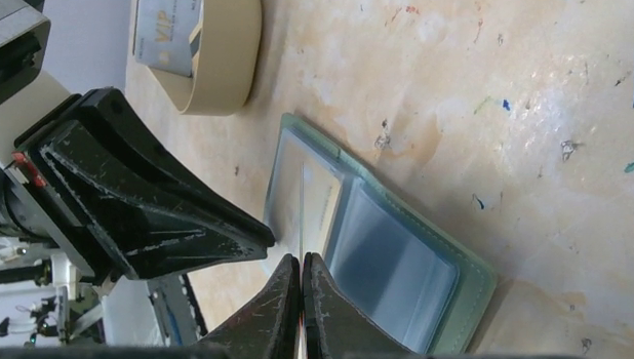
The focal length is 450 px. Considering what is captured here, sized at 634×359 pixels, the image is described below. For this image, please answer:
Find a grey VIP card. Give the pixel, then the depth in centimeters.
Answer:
(169, 21), 38.9 centimeters

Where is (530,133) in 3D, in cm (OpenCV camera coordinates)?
(6.7, -1.4, 13.9)

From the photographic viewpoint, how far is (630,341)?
114mm

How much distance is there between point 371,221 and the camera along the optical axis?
193 millimetres

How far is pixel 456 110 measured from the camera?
164mm

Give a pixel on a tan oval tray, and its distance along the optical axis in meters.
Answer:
(227, 45), 0.283 meters

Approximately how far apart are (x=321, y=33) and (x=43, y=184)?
0.528 ft

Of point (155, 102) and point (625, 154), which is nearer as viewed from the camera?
point (625, 154)

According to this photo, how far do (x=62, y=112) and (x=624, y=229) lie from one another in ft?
0.826

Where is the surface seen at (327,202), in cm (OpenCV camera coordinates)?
(0.5, 1.2, 21.9)

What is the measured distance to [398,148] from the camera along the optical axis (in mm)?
191

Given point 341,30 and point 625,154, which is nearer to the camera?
point 625,154

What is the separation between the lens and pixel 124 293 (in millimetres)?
785

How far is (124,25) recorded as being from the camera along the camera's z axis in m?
0.774

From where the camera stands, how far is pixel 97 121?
0.759 feet

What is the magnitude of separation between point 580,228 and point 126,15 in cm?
81.3

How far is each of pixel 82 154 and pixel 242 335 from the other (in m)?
0.172

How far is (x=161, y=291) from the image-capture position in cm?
54.2

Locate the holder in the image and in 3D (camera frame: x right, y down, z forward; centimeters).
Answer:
(467, 282), at (5.2, 3.6, 15.2)

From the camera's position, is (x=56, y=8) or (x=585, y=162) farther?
(x=56, y=8)
